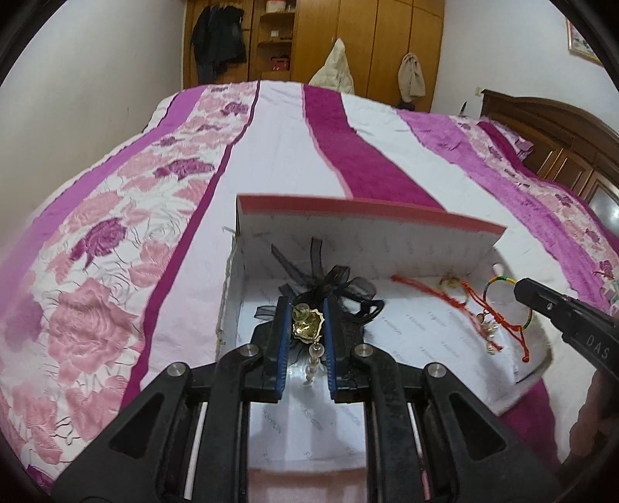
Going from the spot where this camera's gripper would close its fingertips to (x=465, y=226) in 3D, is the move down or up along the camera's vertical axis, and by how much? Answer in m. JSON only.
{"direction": "up", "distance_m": 0.054}

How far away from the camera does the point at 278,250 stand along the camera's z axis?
0.623 feet

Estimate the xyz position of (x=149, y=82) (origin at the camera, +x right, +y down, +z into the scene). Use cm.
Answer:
(-151.5, -159.1, 150.3)

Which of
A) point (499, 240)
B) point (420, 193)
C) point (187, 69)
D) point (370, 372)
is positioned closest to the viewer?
point (370, 372)

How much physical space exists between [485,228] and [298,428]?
0.238m

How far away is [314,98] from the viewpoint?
88.3 cm

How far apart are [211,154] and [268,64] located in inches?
97.92

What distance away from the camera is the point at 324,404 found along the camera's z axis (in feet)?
0.438

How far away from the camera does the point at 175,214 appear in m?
0.260

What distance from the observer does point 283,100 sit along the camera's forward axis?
2.786 feet

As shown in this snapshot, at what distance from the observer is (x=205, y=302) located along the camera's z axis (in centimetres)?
18.3

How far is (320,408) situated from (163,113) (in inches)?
42.75

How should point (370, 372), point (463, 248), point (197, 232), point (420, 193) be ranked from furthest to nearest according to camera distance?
point (420, 193)
point (197, 232)
point (463, 248)
point (370, 372)

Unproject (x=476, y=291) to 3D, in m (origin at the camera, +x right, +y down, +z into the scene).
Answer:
(0.202, 0.053, 0.224)

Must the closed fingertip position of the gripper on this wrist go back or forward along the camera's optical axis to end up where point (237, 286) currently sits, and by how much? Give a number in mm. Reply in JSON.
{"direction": "forward", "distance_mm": 44}

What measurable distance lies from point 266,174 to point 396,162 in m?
0.335

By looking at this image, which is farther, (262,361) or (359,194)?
(359,194)

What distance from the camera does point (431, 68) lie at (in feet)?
5.794

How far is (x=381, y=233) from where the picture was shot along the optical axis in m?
0.191

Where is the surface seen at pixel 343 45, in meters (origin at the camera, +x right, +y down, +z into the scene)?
(0.351, -1.876, 1.606)

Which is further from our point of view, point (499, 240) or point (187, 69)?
point (187, 69)

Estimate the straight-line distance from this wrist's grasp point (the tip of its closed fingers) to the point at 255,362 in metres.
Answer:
0.061

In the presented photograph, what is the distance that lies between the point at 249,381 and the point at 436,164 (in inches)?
28.03

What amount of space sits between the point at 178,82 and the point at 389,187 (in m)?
3.027

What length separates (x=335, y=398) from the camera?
0.064 meters

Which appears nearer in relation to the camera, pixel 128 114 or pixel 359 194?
pixel 359 194

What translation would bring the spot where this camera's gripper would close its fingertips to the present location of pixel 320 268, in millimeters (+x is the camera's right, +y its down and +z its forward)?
(12, -18, 52)
